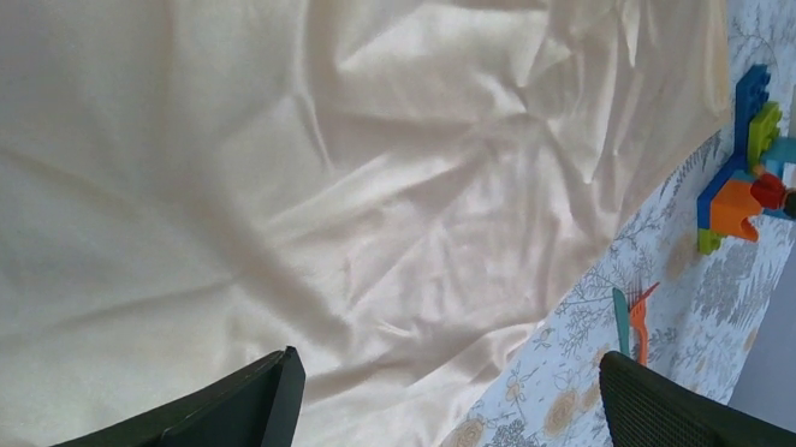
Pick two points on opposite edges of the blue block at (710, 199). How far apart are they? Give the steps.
True size ~ 6.8 cm
Edges: (697, 224), (734, 155)
Apparent size = sqrt((734 - 697)**2 + (224 - 155)**2) = 78 px
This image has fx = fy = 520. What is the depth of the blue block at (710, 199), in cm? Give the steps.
Depth = focal length * true size / apparent size = 520 * 6.8 / 78 = 45.3 cm
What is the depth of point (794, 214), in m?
0.40
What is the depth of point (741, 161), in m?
0.44
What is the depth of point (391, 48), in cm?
18.9
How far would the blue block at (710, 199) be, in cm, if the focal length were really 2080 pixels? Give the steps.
Depth = focal length * true size / apparent size = 2080 * 6.8 / 78 = 181.3 cm
